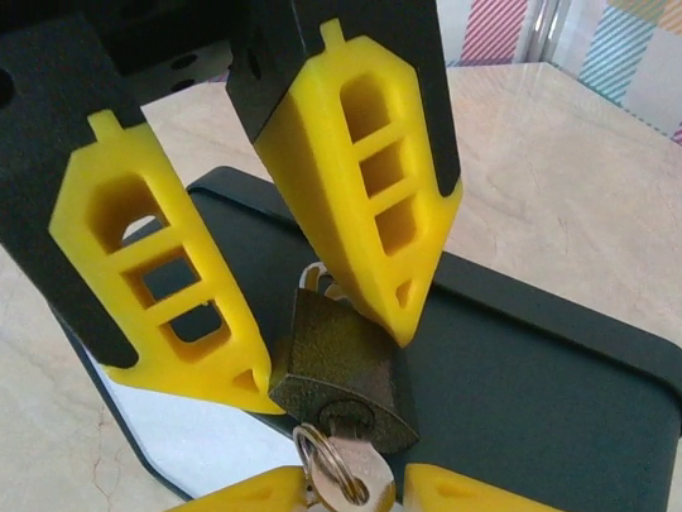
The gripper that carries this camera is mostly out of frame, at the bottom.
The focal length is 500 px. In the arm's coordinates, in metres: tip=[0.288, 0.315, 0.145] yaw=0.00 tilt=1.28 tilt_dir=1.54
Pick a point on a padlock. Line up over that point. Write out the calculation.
Padlock: pixel (336, 367)
Where the gripper would land: (355, 492)
Offset right in the image ≈ -0.005 m
Offset up in the image ≈ 0.017 m
Image right, in the arm's axes = (cos(yaw), sin(yaw)) = (cos(0.00), sin(0.00)) = (1.000, 0.000)
Image up, in the arm's axes = (-sin(yaw), cos(yaw)) = (0.000, 1.000)
Move = offset right × image right + offset up × image up = -0.005 × (1.000, 0.000) + 0.017 × (0.000, 1.000) = (-0.005, 0.017) m
New position = tip + move = (0.288, 0.315) + (-0.005, 0.017) = (0.283, 0.332) m
Distance to move = √((-0.005)² + 0.017²) = 0.018 m
Already lined up (within 0.02 m)? 0.018 < 0.02, so yes
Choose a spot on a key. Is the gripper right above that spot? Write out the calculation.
Key: pixel (355, 481)
Where the gripper would land: (355, 492)
Offset right in the image ≈ 0.000 m
Offset up in the image ≈ -0.002 m
Image right, in the arm's axes = (cos(yaw), sin(yaw)) = (cos(0.00), sin(0.00)) = (1.000, 0.000)
Image up, in the arm's axes = (-sin(yaw), cos(yaw)) = (0.000, 1.000)
Move = offset right × image right + offset up × image up = 0.000 × (1.000, 0.000) + (-0.002) × (0.000, 1.000) = (0.000, -0.002) m
New position = tip + move = (0.288, 0.315) + (0.000, -0.002) = (0.288, 0.313) m
Distance to move = √(0.000² + (-0.002)²) = 0.002 m
Lined up (within 0.02 m)? 0.002 < 0.02, so yes
